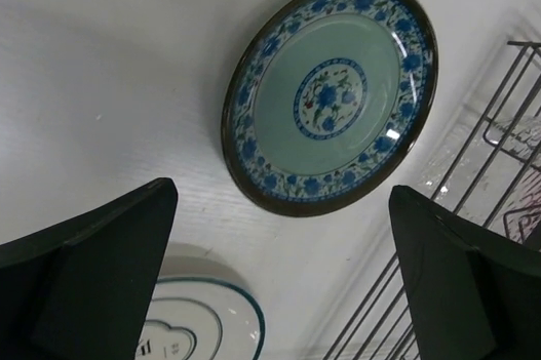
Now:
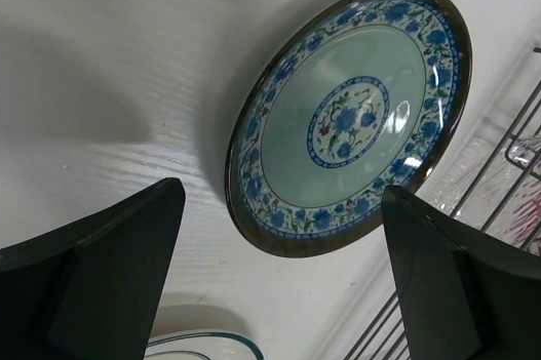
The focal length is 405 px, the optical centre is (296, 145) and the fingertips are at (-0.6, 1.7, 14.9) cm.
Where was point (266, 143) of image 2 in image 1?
[258, 112]
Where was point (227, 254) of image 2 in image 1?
[229, 208]
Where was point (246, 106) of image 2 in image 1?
[236, 75]
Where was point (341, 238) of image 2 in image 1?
[329, 205]
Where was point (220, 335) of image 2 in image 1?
[224, 285]
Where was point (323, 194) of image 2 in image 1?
[312, 163]
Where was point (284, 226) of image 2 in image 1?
[277, 188]
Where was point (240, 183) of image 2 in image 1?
[236, 142]
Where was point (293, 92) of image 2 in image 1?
[278, 68]
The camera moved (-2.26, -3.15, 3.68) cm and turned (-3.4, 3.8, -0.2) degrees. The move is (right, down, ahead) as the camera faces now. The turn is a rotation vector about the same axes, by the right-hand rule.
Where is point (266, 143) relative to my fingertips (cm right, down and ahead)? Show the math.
Same point in image 1: (258, 112)
Lens distortion: small
With the camera's turn undone = (258, 112) rotated by (3.4, -3.8, 0.2) degrees = (230, 87)
Disparity in y = 87 − 143 = -56 px
Pixels from centre = 87 − 145 = -58 px
Depth = (focal length × move down − pixels from centre × move ahead) / disparity = (405 × (-3.15) − (-58) × 3.68) / (-56) = (-1275.75 − (-213.44)) / (-56) = -1062.31 / (-56) = 19.0 cm
Right of the camera = (x − centre x) × depth / focal length = (266 − 296) × 19.0 / 405 = -1.4 cm
Down from the camera = (y − centre y) × depth / focal length = (143 − 145) × 19.0 / 405 = -0.1 cm
From the fingertips = (right, down, depth) − fingertips = (-1.4, -0.1, 19.0) − (-0.6, 1.7, 14.9) = (-0.8, -1.8, 4.1) cm
Is that point where the fingertips would close? no
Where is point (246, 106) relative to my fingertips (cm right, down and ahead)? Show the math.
Same point in image 1: (236, 75)
Lens distortion: small
With the camera's turn undone = (236, 75) rotated by (3.4, -3.8, 0.2) degrees = (208, 49)
Disparity in y = 49 − 106 = -57 px
Pixels from centre = 49 − 145 = -96 px
Depth = (focal length × move down − pixels from centre × move ahead) / disparity = (405 × (-3.15) − (-96) × 3.68) / (-57) = (-1275.75 − (-353.28)) / (-57) = -922.47 / (-57) = 16.2 cm
Right of the camera = (x − centre x) × depth / focal length = (246 − 296) × 16.2 / 405 = -2.0 cm
Down from the camera = (y − centre y) × depth / focal length = (106 − 145) × 16.2 / 405 = -1.6 cm
From the fingertips = (right, down, depth) − fingertips = (-2.0, -1.6, 16.2) − (-0.6, 1.7, 14.9) = (-1.4, -3.3, 1.3) cm
Is that point where the fingertips would close? no
